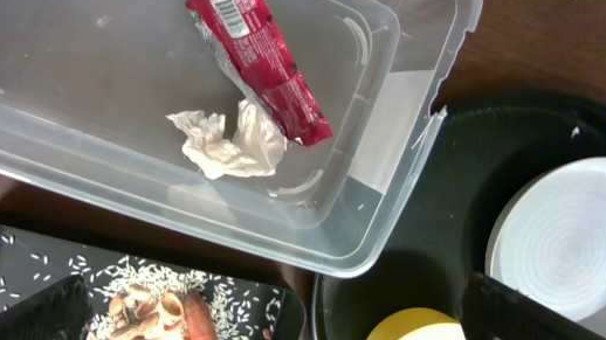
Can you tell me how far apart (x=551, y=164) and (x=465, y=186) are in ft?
0.283

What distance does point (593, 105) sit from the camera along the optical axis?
0.342m

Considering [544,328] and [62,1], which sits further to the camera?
[62,1]

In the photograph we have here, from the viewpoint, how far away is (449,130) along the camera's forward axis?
1.093 ft

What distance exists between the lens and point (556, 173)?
1.132ft

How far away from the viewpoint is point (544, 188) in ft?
1.168

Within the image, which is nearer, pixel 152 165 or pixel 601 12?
pixel 152 165

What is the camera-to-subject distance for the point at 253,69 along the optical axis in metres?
0.262

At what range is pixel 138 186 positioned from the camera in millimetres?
266

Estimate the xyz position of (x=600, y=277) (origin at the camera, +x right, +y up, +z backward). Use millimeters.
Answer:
(286, -103, -384)

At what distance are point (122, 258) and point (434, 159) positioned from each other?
0.896 ft

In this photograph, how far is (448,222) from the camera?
349 millimetres

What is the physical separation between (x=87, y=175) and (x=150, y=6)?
133 mm

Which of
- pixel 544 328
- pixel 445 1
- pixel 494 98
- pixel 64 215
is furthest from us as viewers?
pixel 494 98

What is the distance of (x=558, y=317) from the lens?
0.073m

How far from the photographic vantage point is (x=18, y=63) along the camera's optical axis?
26.0cm

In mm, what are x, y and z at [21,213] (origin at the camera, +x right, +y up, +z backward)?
(-219, -34, -280)

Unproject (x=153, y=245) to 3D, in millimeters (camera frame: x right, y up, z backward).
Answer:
(-122, -62, -304)

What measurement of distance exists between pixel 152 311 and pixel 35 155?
151 mm

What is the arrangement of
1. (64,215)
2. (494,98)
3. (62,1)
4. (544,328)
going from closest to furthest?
(544,328)
(62,1)
(64,215)
(494,98)

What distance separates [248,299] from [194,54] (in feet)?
0.676

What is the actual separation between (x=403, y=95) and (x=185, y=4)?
0.563ft

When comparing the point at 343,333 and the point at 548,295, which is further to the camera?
the point at 548,295
